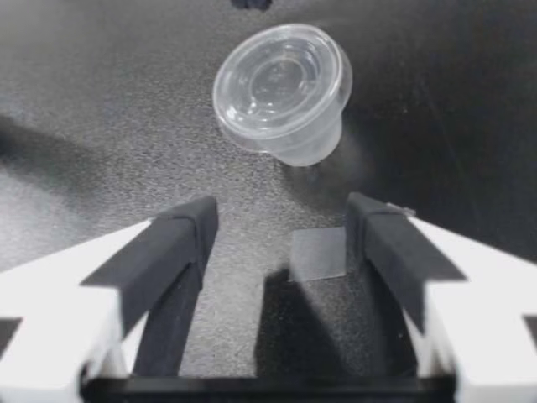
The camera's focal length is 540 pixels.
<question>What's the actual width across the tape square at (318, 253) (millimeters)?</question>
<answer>19 millimeters</answer>
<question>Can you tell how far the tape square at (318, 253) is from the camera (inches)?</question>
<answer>6.8 inches</answer>
